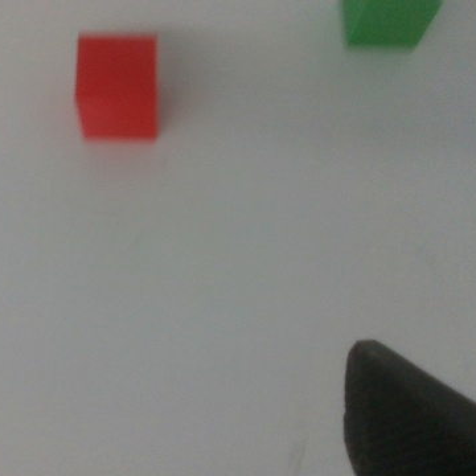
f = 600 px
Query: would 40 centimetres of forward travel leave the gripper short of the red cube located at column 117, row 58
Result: No.
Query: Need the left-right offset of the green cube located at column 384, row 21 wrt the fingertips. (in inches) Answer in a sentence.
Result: The arm's lateral step to align the jaws with the green cube located at column 384, row 21 is 6.0 inches right.
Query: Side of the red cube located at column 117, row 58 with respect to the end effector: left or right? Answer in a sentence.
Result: Horizontally, the red cube located at column 117, row 58 is offset from the gripper to the left.
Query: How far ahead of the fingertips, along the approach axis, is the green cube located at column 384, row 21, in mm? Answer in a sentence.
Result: Depth-wise, along the approach, the green cube located at column 384, row 21 lies in front of the fingers by 326 millimetres.
